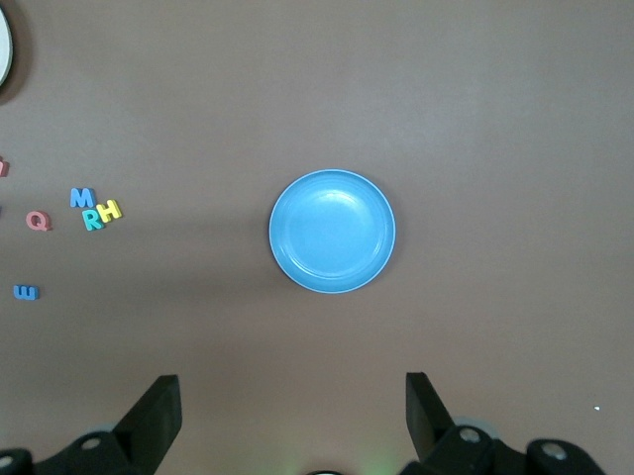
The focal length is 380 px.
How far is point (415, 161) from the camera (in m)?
0.598
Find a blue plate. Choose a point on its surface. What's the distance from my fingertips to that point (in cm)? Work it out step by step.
Where the fingertips would meet: at (293, 378), depth: about 16.4 cm
Blue plate: at (331, 227), depth: about 61.5 cm
Forward = object depth - fingertip depth = 61.5 - 16.4 = 45.1 cm
Right of the fingertips: about 3.1 cm
Down from the fingertips: about -7.9 cm
Distance = sqrt(forward^2 + right^2 + down^2) = sqrt(45.1^2 + 3.1^2 + (-7.9)^2) = 45.9 cm
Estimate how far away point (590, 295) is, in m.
0.627
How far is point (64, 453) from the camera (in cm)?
9.9
